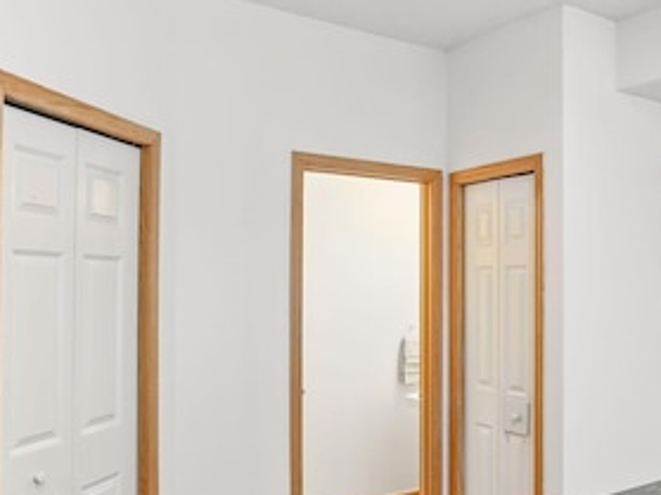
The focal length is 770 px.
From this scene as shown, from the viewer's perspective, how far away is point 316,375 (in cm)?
487

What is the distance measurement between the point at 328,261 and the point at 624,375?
85.7 inches

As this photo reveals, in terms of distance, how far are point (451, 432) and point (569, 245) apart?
1.22 meters

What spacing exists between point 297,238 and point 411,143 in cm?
76

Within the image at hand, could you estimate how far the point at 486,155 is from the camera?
3.58 meters

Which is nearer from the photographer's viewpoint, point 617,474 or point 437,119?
point 617,474

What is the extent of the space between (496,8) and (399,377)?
2.68 m

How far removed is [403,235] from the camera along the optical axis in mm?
5189

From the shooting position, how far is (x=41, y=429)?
256cm

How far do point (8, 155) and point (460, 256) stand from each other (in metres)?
2.07

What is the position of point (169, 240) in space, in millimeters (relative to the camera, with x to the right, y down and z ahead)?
(-598, -20, 3187)

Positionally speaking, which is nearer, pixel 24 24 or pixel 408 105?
pixel 24 24

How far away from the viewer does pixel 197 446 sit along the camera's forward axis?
323 cm

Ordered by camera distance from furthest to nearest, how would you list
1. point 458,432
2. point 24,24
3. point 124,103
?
point 458,432, point 124,103, point 24,24

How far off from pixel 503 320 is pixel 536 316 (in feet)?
0.96

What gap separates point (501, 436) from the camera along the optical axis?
3.51 m

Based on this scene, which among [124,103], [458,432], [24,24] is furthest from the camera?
[458,432]

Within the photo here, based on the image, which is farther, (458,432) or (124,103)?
(458,432)

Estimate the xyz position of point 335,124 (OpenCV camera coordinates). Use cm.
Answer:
(4, -56, 362)

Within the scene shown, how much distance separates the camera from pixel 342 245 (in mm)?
4970

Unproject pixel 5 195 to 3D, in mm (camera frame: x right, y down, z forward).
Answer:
(-895, -140, 2445)

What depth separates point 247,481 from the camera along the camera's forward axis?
10.9 feet

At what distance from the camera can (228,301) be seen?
333 cm
